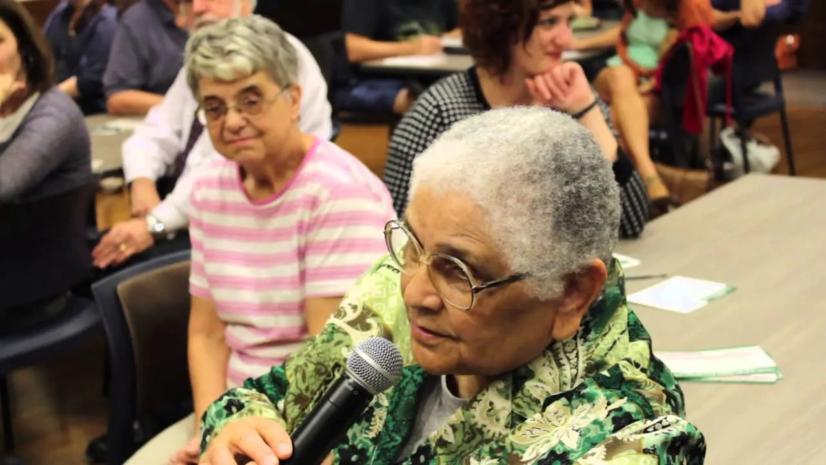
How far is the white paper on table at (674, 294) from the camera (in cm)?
216.0
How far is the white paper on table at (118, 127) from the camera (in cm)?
391.6
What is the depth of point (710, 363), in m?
1.81
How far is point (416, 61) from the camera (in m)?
4.79
